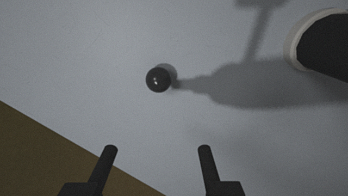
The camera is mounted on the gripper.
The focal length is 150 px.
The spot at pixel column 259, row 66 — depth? about 256 mm
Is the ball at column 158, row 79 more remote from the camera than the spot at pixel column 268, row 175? no
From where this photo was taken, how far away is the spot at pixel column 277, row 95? about 285 mm
